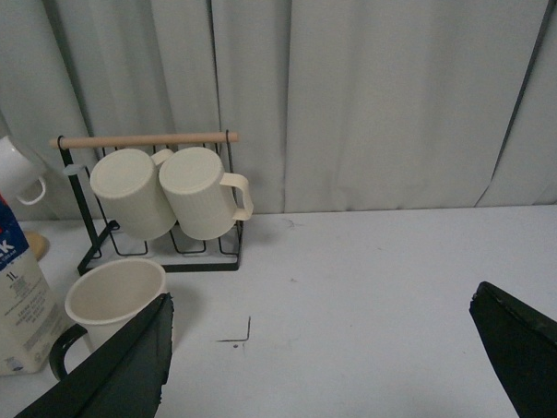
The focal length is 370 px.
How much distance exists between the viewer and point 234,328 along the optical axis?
424 mm

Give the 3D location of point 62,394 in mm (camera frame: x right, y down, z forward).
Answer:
(-39, 33, 65)

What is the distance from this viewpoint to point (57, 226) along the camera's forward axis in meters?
0.627

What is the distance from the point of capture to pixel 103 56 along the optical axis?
0.470m

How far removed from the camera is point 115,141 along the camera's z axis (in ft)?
1.512

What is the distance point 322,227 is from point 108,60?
0.389m

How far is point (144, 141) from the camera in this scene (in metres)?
0.469

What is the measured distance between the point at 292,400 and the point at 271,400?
0.020 metres

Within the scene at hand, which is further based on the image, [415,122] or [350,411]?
[415,122]

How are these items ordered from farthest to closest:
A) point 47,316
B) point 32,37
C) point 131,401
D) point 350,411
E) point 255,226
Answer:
point 255,226
point 32,37
point 47,316
point 350,411
point 131,401

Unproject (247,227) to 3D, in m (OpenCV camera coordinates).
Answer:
(-0.051, 0.031, 0.608)

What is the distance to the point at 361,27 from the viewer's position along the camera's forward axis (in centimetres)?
46.6

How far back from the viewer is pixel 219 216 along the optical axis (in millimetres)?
456

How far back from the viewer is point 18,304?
0.344 m

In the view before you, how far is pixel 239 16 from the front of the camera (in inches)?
17.69

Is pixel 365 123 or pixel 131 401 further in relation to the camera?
pixel 365 123

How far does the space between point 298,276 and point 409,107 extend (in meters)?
0.288

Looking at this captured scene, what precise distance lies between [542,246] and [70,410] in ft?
2.124

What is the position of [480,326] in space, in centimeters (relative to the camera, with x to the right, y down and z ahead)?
(5.3, 3.1, 9.6)

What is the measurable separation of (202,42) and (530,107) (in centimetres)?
46.1

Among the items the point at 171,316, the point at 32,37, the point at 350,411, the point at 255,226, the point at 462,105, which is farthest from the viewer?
the point at 255,226

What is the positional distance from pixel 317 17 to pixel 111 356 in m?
0.471

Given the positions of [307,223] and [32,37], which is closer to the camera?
[32,37]
